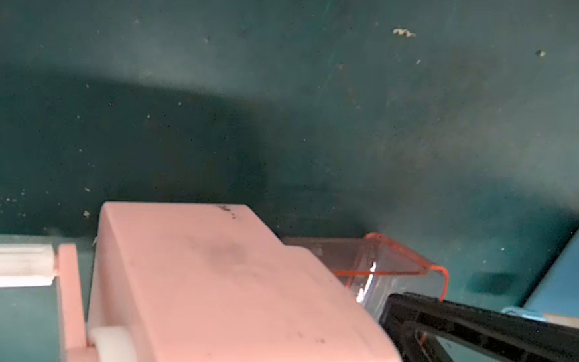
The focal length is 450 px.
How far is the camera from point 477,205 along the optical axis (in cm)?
21.2

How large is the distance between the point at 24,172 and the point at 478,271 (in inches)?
7.89

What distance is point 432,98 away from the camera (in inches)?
6.99

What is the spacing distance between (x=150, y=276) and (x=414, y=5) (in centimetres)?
11.5

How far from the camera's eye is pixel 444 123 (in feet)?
0.61

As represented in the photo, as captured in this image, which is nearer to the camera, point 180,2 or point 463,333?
point 180,2

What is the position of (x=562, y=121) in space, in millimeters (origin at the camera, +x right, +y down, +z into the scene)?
(102, -20, 214)

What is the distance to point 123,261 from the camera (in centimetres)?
10.3

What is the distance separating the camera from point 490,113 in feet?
0.64

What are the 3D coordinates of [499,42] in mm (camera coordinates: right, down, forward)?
(67, -43, 182)

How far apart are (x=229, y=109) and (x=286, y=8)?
3.1 centimetres

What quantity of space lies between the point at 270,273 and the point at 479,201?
123 mm

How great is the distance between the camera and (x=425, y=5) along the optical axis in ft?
0.53

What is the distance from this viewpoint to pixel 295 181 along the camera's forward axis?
16.2cm

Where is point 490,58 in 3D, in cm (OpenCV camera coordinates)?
(6.5, -3.8, 18.3)

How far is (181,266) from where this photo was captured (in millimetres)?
108

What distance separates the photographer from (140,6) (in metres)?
0.12

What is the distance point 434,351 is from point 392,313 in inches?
0.73

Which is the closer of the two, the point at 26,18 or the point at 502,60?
the point at 26,18

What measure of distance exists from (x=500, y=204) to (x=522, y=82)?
0.05m

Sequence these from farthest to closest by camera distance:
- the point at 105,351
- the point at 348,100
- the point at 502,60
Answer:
the point at 502,60
the point at 348,100
the point at 105,351

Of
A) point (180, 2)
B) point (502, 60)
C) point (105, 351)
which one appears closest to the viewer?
point (105, 351)

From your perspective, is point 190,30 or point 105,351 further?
point 190,30
